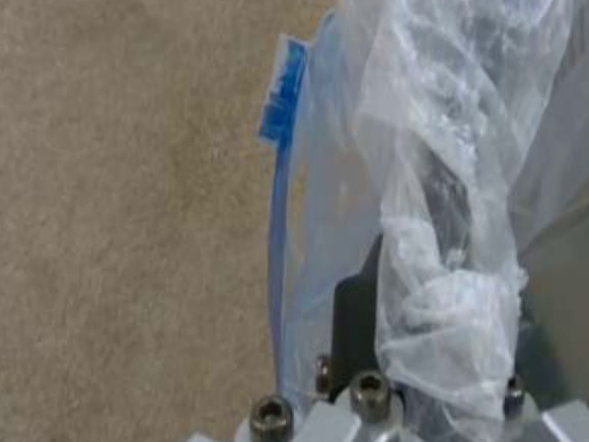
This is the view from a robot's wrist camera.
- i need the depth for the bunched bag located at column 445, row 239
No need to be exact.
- 0.10 metres.
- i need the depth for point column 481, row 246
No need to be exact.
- 0.10 metres.
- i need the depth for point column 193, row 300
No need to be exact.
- 0.42 metres.
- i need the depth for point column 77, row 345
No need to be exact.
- 0.40 metres.
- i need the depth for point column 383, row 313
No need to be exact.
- 0.10 metres.
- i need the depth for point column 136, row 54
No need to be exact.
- 0.50 metres.
